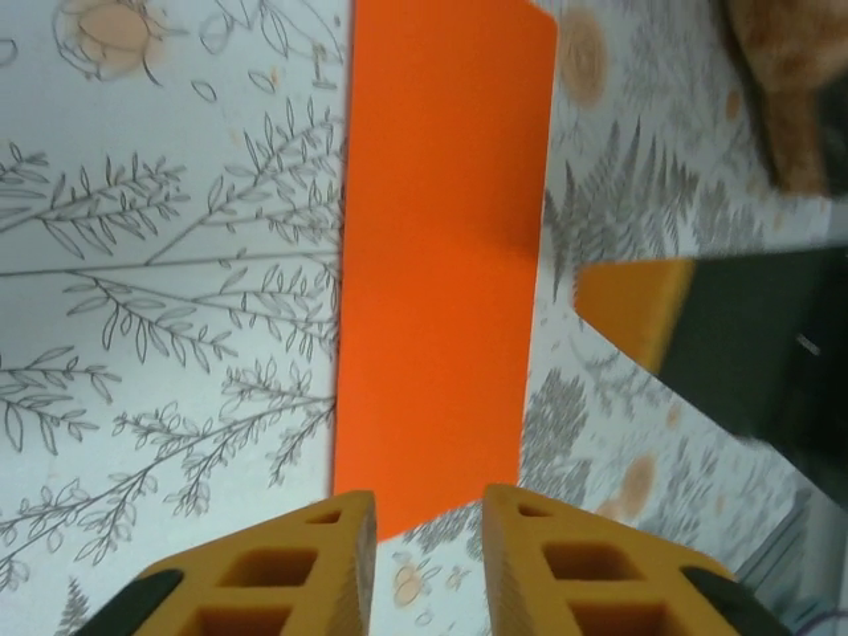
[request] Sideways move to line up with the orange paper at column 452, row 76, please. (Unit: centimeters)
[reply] Right: 0.8 centimetres
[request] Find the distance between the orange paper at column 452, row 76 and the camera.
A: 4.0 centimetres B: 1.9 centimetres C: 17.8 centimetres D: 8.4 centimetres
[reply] C
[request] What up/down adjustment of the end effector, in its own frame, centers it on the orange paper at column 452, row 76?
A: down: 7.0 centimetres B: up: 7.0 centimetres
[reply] B
